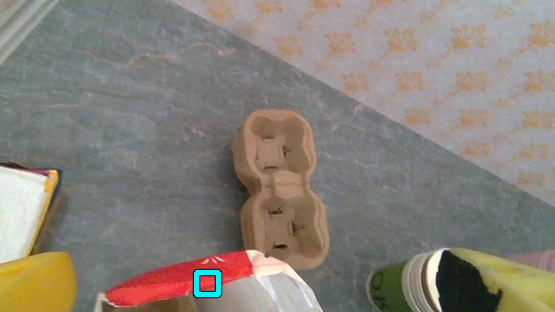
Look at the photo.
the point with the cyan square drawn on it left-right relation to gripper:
left
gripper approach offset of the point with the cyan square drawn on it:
0.113 m
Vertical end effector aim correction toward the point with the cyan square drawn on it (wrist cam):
down
